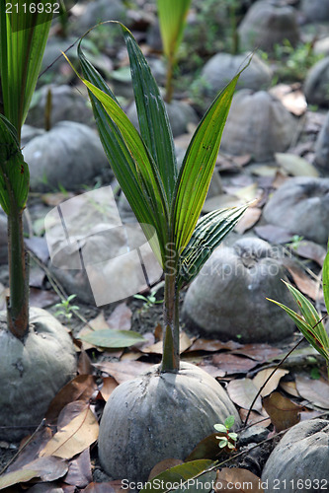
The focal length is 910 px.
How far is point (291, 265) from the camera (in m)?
1.92
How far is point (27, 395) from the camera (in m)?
1.56
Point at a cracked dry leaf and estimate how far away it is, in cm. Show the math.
Position in the image: (73, 437)
Edges: (41, 456), (96, 419)
Size in pixels = √((96 − 41)² + (456 − 419)²) = 66 px
Real size ≈ 11.0 cm
Distance = focal length × real size / size in pixels = 910 × 11.0 / 66 = 151.7 cm
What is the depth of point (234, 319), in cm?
173.0
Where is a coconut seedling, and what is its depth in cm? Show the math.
Position in the image: (181, 253)
Edges: (122, 25), (145, 478)
Size in pixels = √((145 − 122)² + (478 − 25)²) = 454 px
Real size ≈ 70.1 cm
Distance = focal length × real size / size in pixels = 910 × 70.1 / 454 = 140.5 cm
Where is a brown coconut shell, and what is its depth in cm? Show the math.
Position in the image: (159, 419)
Edges: (99, 456), (218, 384)
Size in pixels = √((218 − 99)² + (456 − 384)²) = 139 px
Real size ≈ 21.7 cm
Distance = focal length × real size / size in pixels = 910 × 21.7 / 139 = 142.1 cm
